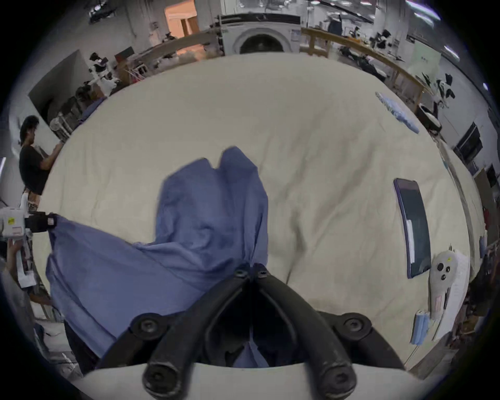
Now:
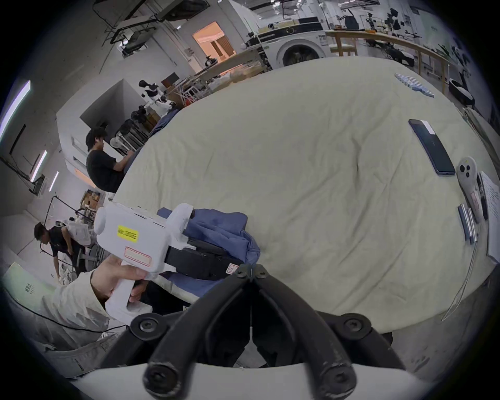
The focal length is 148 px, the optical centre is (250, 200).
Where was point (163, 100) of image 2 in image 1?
[109, 77]
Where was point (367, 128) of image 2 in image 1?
[331, 189]
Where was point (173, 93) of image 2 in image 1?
[123, 69]
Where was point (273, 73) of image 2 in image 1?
[217, 60]
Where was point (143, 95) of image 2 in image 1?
[90, 70]
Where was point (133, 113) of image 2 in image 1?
[78, 89]
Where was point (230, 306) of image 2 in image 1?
on the gripper
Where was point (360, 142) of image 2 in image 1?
[310, 224]
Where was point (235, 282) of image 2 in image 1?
on the gripper
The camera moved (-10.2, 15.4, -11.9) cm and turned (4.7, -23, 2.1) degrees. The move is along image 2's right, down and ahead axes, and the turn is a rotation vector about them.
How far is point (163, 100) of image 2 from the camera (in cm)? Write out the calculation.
In image 1: (109, 77)
Lens distortion: too large to triangulate
Depth: about 284.6 cm
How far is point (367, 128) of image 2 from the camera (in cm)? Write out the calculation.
In image 1: (331, 189)
Lens distortion: too large to triangulate
Depth: about 23.7 cm
